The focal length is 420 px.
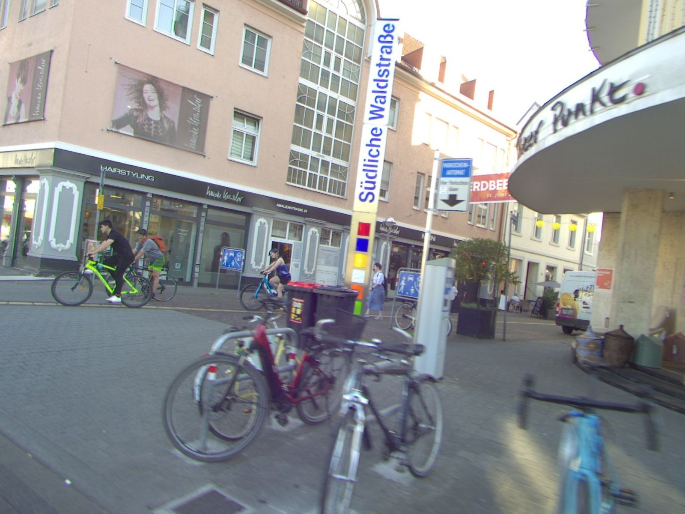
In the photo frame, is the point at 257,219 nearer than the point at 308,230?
Yes

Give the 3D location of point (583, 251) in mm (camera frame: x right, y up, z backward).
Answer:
(19604, 459, -33299)

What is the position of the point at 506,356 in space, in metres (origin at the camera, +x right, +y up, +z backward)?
(3.50, -2.04, -8.78)

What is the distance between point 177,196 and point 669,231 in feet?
48.2

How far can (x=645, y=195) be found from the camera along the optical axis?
7.84 m

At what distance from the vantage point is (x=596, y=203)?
384 inches

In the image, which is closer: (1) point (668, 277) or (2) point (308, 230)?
(1) point (668, 277)

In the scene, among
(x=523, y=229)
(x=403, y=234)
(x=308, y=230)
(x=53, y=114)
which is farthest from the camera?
(x=523, y=229)

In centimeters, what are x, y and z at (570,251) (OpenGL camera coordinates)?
(1788, 45, -3221)

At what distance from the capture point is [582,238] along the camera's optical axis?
3320cm

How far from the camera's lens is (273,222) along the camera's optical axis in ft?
57.9

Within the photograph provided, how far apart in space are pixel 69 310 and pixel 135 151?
24.9ft

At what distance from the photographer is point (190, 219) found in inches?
625

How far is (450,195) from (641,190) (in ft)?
15.3

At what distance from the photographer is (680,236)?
9219mm

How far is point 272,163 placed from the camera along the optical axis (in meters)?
17.4

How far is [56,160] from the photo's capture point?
1322 cm

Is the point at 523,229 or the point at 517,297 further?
the point at 523,229

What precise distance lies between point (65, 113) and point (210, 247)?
5.91m

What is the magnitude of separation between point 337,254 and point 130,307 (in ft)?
36.7

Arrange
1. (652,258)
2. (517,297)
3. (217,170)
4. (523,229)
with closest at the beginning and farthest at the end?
1. (652,258)
2. (217,170)
3. (517,297)
4. (523,229)

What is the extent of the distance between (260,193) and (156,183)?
149 inches

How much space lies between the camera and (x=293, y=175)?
18146 millimetres
